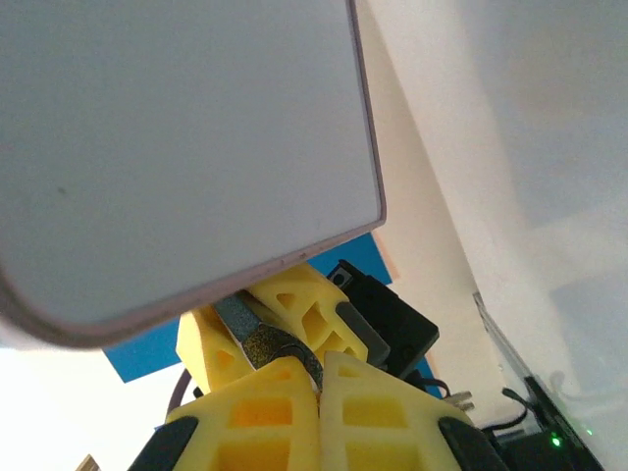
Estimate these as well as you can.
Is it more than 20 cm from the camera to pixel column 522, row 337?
Yes
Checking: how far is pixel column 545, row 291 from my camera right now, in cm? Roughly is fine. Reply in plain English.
The range from the camera to pixel column 545, row 291 is 30 cm.
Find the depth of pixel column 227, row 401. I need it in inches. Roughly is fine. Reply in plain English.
The z-distance from the camera to pixel column 227, row 401 is 3 in.
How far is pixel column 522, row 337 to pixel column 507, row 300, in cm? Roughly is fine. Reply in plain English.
Pixel column 522, row 337 and pixel column 507, row 300 sit about 5 cm from each other.
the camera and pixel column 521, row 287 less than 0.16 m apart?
No
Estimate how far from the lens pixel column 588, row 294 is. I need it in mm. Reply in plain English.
Pixel column 588, row 294 appears at a camera distance of 226 mm.
